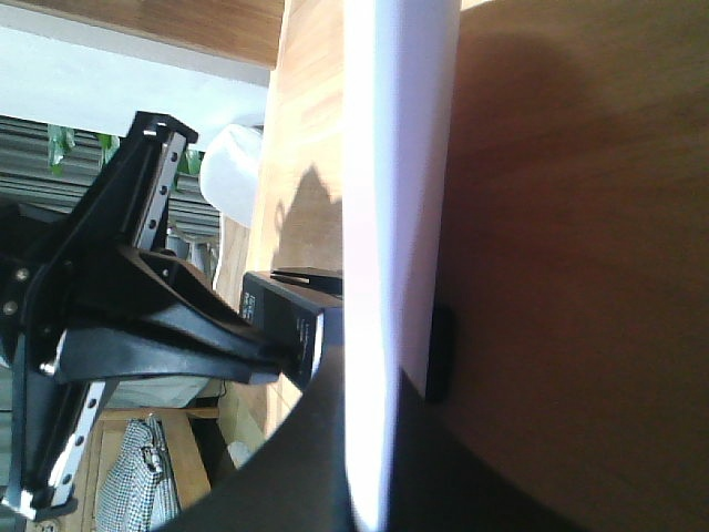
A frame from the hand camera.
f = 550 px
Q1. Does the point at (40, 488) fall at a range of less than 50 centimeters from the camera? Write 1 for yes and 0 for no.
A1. 1

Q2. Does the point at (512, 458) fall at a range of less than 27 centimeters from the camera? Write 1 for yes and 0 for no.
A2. 1

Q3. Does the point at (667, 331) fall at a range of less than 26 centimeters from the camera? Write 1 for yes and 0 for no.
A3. 1

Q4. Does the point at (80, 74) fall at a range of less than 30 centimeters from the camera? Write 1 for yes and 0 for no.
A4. 0

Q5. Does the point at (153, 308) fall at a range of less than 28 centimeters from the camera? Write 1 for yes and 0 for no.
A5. 1

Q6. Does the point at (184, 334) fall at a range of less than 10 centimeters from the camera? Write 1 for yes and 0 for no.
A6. 0

